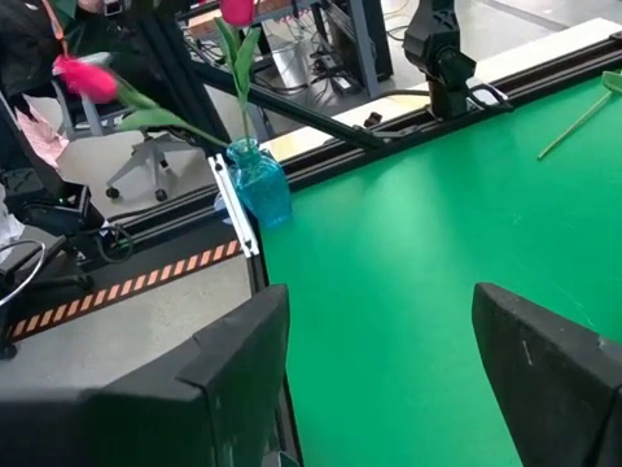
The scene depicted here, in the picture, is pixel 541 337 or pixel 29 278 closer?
pixel 541 337

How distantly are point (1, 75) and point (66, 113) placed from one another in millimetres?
298

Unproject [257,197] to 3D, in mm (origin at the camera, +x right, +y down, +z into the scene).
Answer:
(-73, -50, 595)

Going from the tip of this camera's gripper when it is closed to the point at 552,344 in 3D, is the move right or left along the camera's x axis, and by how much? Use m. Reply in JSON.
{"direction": "right", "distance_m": 0.023}

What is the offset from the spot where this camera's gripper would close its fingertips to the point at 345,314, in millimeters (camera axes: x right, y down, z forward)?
(21, 75, 372)

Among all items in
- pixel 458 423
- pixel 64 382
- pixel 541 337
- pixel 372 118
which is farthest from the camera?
pixel 64 382

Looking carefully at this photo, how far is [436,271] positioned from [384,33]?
2306mm

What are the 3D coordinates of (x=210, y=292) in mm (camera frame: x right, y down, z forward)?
(-429, 254, 1864)

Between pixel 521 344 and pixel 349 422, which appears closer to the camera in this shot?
pixel 521 344

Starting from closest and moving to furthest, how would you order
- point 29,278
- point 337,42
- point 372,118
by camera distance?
1. point 372,118
2. point 29,278
3. point 337,42

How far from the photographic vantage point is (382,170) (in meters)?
0.654

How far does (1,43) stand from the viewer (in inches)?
81.05

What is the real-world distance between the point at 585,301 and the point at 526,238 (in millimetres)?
102

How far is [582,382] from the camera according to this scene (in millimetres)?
64

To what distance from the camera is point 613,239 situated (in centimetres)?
43.4

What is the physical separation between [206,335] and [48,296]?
2.525 m

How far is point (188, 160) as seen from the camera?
9.125ft

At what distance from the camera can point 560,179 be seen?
20.54 inches

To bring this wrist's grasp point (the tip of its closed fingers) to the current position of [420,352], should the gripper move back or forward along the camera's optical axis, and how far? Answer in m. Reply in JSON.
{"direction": "forward", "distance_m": 0.309}

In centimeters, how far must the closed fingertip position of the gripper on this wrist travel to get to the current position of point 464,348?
33.7

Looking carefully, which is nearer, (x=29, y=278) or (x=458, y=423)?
(x=458, y=423)

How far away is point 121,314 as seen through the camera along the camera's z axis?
6.387 ft

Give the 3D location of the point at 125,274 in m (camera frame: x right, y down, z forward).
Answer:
(-0.914, 0.201, 2.160)

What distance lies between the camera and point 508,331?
3.38 inches

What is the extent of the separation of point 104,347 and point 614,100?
193.0 cm

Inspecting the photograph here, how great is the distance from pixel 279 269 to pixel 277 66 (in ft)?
9.116

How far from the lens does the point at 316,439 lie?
38.9 cm
